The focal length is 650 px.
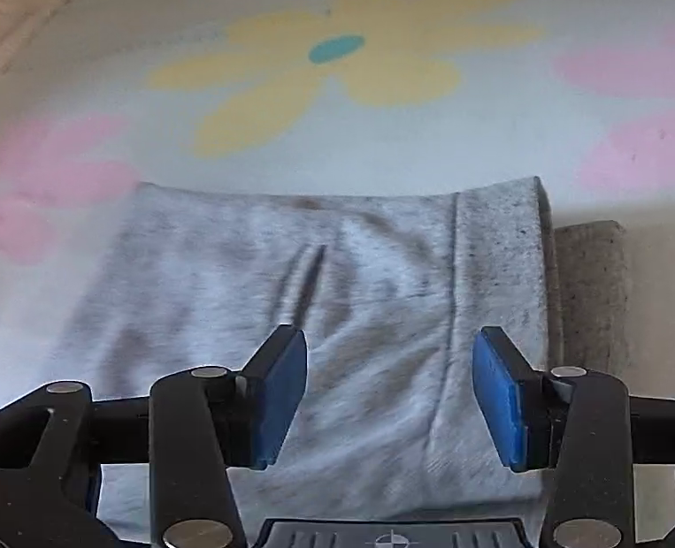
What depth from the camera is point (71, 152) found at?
0.549 metres

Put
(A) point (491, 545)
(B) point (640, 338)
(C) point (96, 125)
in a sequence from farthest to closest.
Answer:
(C) point (96, 125)
(B) point (640, 338)
(A) point (491, 545)

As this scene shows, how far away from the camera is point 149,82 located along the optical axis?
1.967ft

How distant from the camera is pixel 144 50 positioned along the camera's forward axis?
0.656 m

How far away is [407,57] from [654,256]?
27.3cm

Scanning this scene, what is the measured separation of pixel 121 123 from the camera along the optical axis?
1.837 ft

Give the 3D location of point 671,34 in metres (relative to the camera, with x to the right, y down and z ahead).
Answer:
(0.252, -0.178, 0.430)

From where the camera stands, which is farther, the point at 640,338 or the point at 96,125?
the point at 96,125

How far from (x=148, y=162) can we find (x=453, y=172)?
0.245 m

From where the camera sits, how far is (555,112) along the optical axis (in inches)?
15.95

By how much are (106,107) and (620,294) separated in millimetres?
493

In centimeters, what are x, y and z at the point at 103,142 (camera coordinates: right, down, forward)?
(-20.5, -11.1, 54.5)

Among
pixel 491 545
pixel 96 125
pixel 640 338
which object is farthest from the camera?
pixel 96 125

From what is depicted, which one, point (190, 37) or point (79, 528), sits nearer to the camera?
point (79, 528)

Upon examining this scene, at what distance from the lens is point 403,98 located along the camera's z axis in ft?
1.515

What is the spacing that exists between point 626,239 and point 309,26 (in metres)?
0.384

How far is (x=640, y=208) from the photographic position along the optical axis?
0.331 metres

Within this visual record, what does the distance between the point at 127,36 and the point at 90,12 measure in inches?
6.16

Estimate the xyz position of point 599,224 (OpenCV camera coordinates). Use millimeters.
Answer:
(131, -24, 314)

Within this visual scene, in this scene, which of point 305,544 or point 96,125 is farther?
point 96,125

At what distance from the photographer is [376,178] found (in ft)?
1.347

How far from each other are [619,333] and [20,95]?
677mm

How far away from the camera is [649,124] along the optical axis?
37.1 cm
